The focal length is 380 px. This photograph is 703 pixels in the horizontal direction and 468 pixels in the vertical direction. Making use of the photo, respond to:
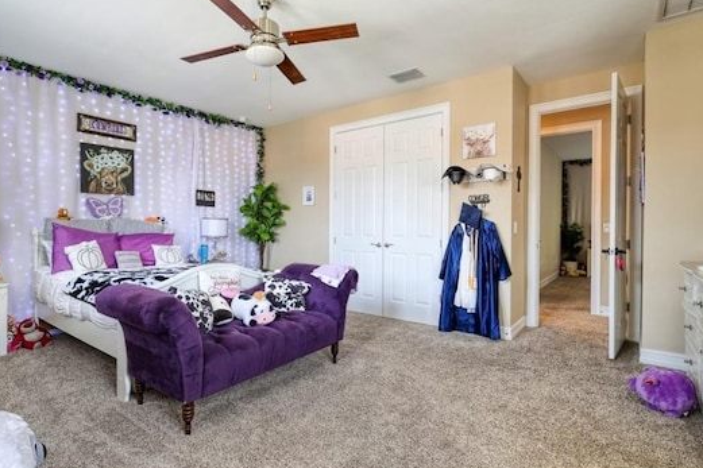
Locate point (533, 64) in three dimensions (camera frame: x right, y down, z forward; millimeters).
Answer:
(1769, -1658, 3753)

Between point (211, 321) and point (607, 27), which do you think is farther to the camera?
point (607, 27)

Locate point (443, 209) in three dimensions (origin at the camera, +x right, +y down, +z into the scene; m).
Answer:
(1.01, -0.27, 4.25)

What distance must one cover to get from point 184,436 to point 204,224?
11.0 ft

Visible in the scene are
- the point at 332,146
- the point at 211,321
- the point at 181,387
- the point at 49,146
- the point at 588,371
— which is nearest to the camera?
the point at 181,387

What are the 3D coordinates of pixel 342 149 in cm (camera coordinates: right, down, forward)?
(-14, -115, 511)

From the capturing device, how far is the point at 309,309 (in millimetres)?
3077

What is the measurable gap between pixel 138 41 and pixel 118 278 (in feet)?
6.62

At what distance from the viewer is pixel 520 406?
95.5 inches

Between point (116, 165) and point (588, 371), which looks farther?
point (116, 165)

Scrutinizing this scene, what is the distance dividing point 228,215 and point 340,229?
1.75 metres

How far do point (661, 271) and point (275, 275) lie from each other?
10.3 feet

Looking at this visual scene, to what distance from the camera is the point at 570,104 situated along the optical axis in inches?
162

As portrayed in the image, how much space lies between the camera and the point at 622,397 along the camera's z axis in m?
2.57

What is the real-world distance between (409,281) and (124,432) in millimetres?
3190

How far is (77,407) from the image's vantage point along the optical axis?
2291mm

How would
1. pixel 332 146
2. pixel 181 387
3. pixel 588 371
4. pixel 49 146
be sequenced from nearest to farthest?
pixel 181 387 → pixel 588 371 → pixel 49 146 → pixel 332 146

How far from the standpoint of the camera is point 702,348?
219 cm

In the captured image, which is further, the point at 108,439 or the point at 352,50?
the point at 352,50

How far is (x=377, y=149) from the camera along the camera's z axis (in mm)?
4770

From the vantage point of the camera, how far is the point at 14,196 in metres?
3.60

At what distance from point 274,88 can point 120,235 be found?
7.83 ft

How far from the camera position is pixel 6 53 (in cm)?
340
